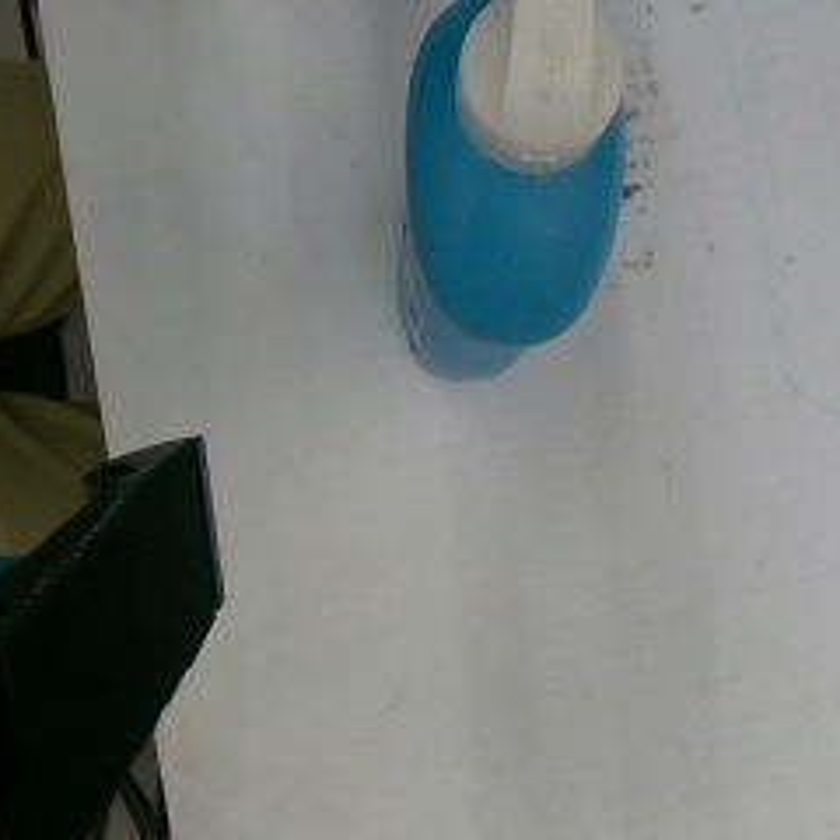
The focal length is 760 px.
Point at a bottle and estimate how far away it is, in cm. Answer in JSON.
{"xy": [516, 131], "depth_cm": 14.7}
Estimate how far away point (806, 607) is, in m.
0.348
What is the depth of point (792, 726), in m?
0.345
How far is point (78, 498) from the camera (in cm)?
44.1
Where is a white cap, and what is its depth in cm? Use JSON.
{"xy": [540, 54], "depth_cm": 13.9}
